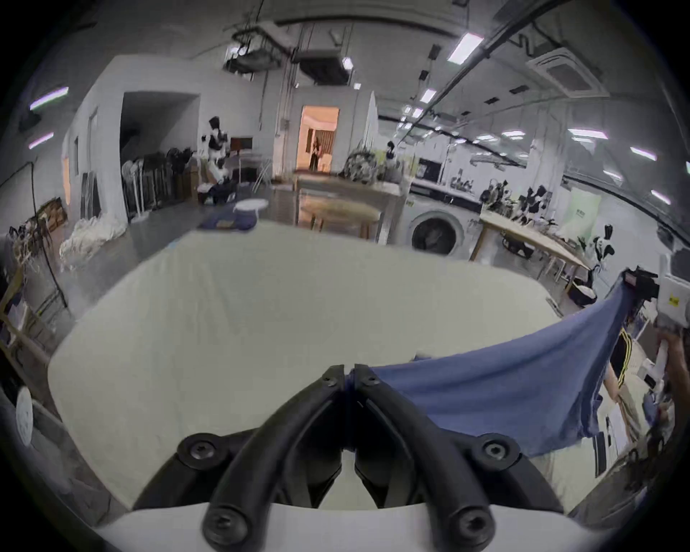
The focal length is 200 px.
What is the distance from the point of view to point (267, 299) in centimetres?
52.5

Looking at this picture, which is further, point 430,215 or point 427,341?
point 430,215

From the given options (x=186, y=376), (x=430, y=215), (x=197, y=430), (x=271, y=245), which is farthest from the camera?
(x=430, y=215)

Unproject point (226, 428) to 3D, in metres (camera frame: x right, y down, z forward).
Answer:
(-0.202, 0.259, 0.246)

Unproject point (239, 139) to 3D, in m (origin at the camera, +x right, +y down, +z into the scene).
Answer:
(-2.625, -3.379, 3.883)

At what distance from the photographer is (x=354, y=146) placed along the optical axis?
5251mm

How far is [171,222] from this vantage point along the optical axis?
2.359 meters

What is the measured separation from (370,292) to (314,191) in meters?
1.199

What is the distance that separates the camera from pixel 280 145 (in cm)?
505.1

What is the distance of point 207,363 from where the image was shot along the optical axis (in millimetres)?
333

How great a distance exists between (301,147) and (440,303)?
6.649 m

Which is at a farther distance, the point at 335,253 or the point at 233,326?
the point at 335,253

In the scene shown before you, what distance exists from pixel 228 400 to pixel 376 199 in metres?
1.498

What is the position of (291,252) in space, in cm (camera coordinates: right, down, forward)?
(-20.6, -9.3, 75.6)

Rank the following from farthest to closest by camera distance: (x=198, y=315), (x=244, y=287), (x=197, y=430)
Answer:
(x=244, y=287), (x=198, y=315), (x=197, y=430)

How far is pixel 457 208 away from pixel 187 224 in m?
3.294

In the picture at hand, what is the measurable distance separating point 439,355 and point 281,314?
1.343 ft

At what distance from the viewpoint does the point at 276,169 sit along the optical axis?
5332 mm

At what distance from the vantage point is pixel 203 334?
0.386 m

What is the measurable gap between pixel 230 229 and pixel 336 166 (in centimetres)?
574.1

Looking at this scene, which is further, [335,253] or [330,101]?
[330,101]

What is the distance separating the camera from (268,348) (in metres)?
0.402

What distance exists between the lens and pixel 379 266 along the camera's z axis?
0.776 meters
